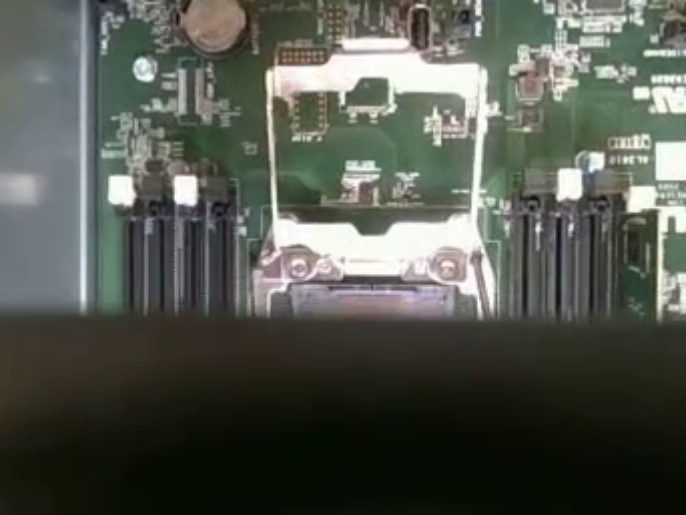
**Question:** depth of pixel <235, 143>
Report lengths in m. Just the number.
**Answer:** 0.254

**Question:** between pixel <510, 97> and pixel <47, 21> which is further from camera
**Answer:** pixel <510, 97>

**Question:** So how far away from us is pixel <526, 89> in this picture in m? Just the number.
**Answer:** 0.250

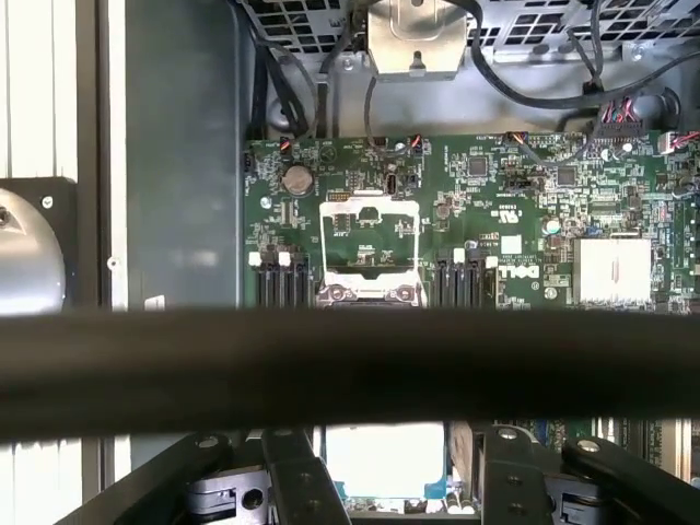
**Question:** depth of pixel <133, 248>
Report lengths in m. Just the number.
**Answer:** 0.164

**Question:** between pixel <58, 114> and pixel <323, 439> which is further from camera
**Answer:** pixel <58, 114>

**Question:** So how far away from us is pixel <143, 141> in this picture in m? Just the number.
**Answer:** 0.171

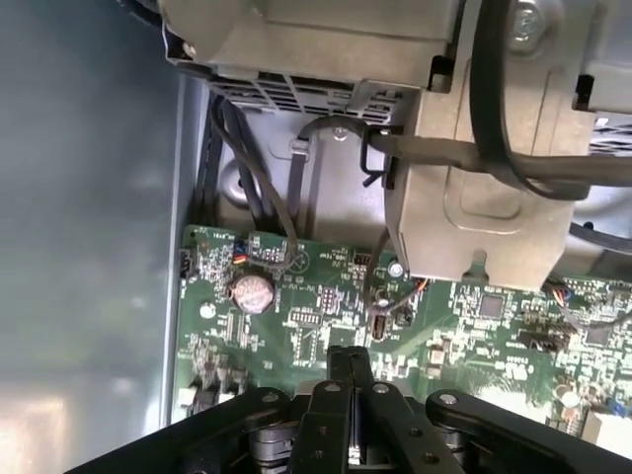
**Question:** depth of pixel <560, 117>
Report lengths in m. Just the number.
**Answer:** 0.107

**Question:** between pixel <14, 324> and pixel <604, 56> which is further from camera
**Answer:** pixel <14, 324>

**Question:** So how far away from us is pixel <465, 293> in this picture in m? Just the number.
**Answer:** 0.200

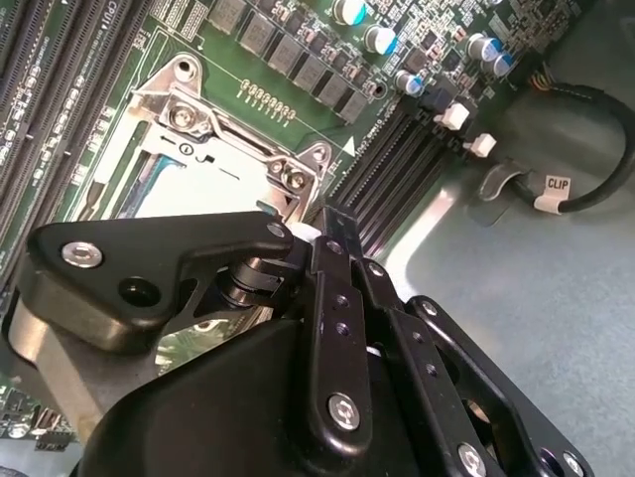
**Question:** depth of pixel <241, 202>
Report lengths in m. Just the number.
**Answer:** 0.146

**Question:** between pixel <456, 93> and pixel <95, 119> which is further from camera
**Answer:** pixel <456, 93>

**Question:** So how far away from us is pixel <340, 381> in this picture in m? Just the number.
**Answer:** 0.069

